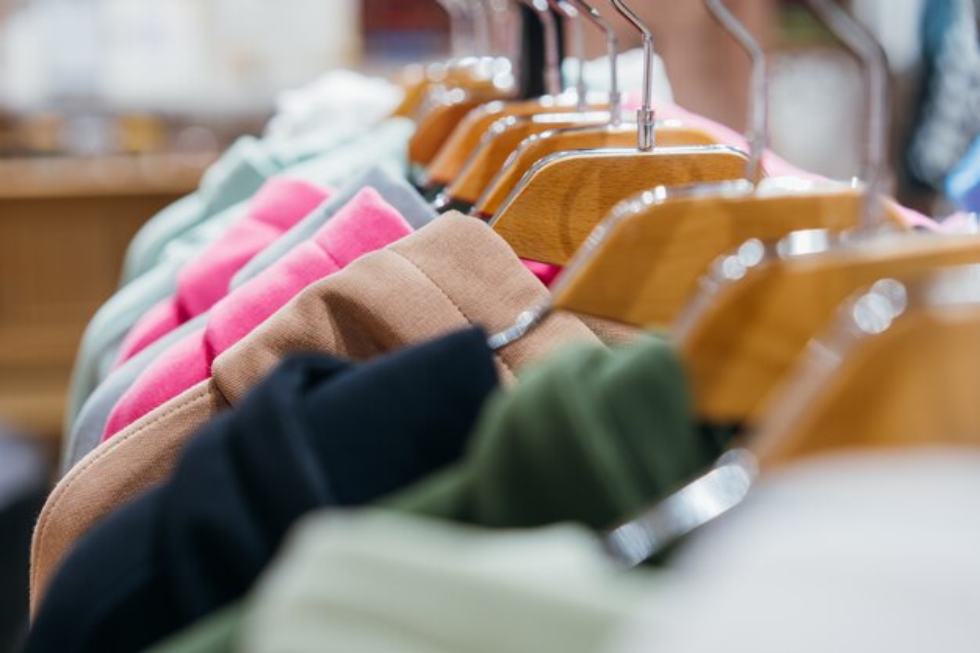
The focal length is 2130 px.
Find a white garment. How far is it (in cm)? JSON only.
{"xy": [334, 104], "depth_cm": 200.9}
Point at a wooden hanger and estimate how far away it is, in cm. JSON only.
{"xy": [684, 245], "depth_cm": 99.6}
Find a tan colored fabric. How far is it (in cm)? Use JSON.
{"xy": [327, 326], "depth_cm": 104.6}
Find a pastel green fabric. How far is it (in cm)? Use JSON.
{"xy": [201, 238], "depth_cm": 156.9}
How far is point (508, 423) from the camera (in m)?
0.82
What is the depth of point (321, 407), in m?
0.86
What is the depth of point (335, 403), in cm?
86.5
